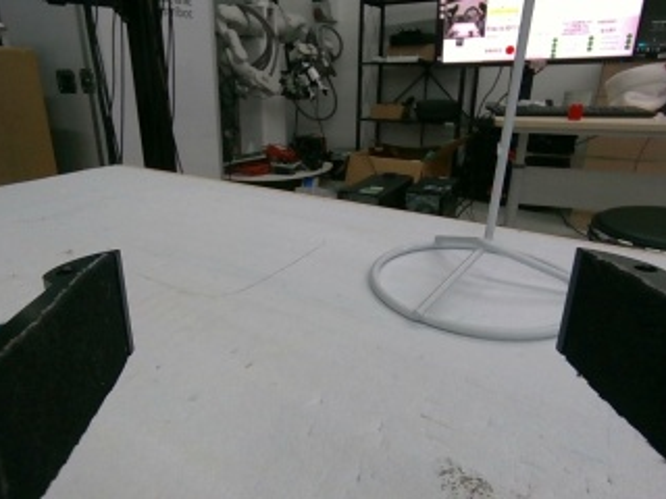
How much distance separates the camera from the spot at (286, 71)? Roughly 311 centimeters
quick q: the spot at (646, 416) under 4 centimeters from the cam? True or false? False
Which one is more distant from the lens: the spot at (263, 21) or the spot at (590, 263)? The spot at (263, 21)
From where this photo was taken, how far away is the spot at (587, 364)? Roughly 8 centimeters
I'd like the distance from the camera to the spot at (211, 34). Roughly 251 centimeters
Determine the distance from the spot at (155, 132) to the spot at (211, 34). Roughly 141 centimeters
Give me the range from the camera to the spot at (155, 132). Roughly 140 centimeters
